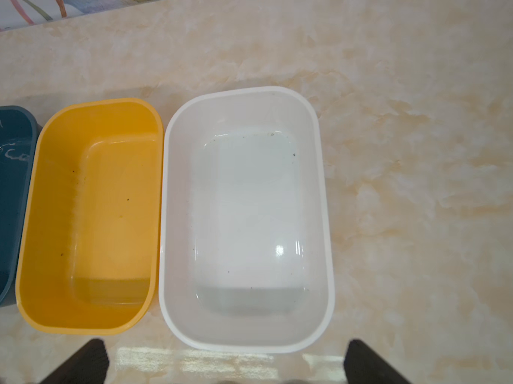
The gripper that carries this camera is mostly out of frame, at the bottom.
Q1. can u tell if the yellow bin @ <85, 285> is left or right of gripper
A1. left

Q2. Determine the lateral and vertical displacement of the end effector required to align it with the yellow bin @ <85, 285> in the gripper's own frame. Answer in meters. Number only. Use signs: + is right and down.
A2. (-0.184, 0.133)

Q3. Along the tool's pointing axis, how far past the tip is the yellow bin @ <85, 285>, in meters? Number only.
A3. 0.189

